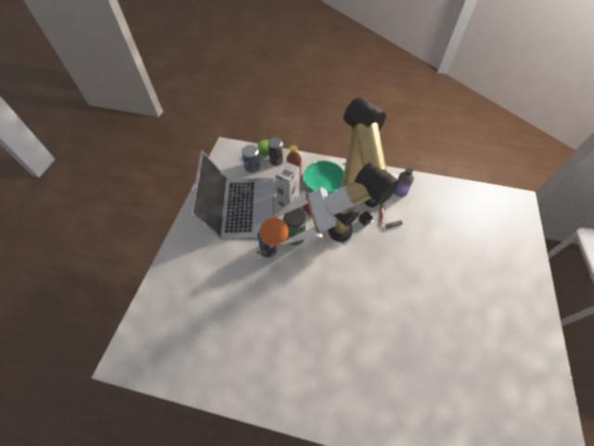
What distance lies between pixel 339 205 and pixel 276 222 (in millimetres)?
191

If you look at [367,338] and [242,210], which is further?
[242,210]

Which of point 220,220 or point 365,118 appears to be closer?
point 365,118

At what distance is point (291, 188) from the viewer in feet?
4.28

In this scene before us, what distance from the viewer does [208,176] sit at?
4.372 ft

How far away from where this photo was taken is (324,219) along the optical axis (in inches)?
33.68

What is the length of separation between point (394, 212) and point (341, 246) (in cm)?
29.6

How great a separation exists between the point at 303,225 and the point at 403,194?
0.51m

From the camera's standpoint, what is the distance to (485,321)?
114.9 centimetres

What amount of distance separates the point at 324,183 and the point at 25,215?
218.4 centimetres

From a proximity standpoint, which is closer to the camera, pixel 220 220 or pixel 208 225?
pixel 208 225

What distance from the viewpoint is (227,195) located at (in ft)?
4.71

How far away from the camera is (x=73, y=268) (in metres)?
2.07

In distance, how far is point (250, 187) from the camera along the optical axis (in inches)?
57.50

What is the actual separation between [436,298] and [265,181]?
0.85 metres

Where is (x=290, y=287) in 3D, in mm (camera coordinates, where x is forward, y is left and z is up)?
(1216, 26, -240)

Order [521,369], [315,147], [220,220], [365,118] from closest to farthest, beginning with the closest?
[365,118] < [521,369] < [220,220] < [315,147]

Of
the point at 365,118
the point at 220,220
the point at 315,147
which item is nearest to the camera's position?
the point at 365,118

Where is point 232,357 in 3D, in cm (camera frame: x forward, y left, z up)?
(108.3, 21.4, -44.4)

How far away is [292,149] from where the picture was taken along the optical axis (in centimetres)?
132.9

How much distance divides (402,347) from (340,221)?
485 mm

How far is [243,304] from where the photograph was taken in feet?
3.88

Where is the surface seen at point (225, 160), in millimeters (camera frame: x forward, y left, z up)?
(1565, 344, 300)
